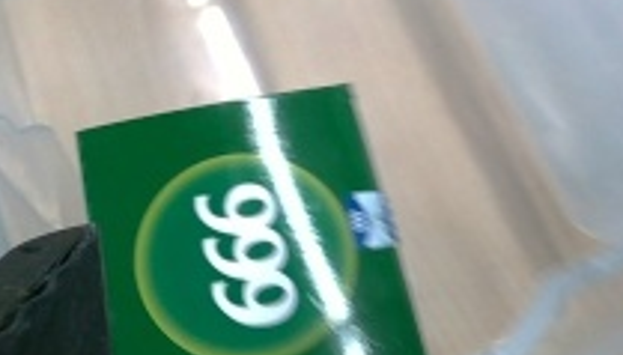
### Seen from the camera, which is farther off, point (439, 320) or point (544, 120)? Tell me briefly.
In this photo, of point (439, 320) and point (544, 120), the more distant one is point (544, 120).

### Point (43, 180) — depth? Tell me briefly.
Measured from the camera, point (43, 180) is 24.7 centimeters away.

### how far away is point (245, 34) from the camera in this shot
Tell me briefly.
Point (245, 34) has a depth from the camera of 28.3 centimeters.

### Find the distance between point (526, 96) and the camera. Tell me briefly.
Point (526, 96) is at a depth of 28.4 centimeters.

